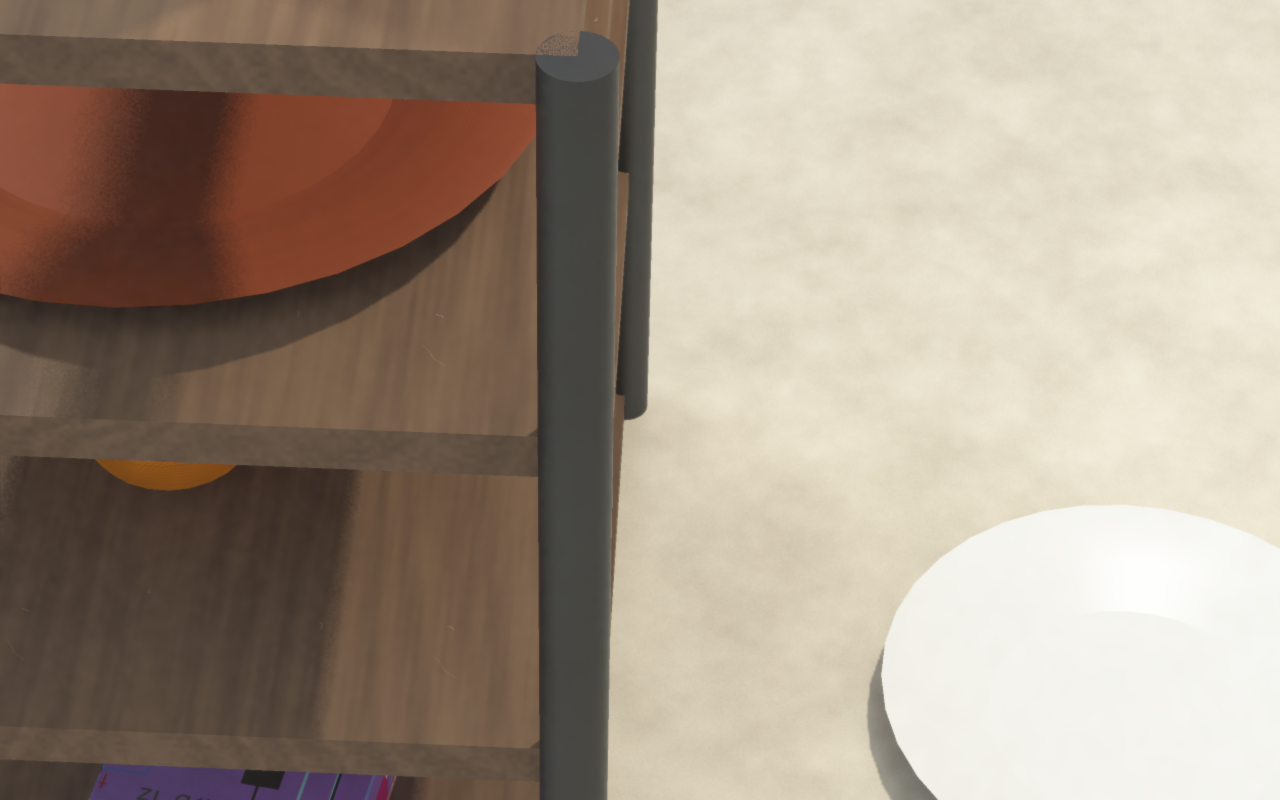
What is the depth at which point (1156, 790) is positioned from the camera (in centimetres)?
137.1

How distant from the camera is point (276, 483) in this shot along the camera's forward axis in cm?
109.5

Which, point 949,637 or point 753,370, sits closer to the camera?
point 949,637

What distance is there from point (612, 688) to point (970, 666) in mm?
158

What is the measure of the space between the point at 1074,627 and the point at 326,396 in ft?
1.948

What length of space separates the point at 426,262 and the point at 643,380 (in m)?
0.559

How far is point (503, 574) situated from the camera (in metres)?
1.066

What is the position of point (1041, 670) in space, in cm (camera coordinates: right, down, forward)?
(17.7, 11.9, 142.0)

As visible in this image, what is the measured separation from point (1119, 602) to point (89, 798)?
522 millimetres

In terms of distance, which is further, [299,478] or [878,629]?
[878,629]

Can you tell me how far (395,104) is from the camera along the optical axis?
1021 mm

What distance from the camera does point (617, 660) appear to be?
142.6cm

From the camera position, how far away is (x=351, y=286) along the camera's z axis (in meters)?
0.964

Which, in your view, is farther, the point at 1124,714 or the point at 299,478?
the point at 1124,714

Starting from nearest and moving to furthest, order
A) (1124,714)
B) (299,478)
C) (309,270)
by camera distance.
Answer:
1. (309,270)
2. (299,478)
3. (1124,714)

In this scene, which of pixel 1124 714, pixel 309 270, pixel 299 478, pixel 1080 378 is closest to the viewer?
pixel 309 270

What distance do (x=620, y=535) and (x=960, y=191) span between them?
30.7 centimetres

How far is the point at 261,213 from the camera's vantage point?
0.979 meters

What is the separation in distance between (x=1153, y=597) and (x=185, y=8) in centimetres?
73.1

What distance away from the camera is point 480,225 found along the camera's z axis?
986 mm

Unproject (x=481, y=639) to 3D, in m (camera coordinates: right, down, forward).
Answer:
(-0.051, 0.078, 1.044)

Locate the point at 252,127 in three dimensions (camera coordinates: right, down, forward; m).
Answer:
(-0.122, -0.086, 1.012)

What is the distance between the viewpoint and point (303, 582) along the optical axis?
1.062 metres
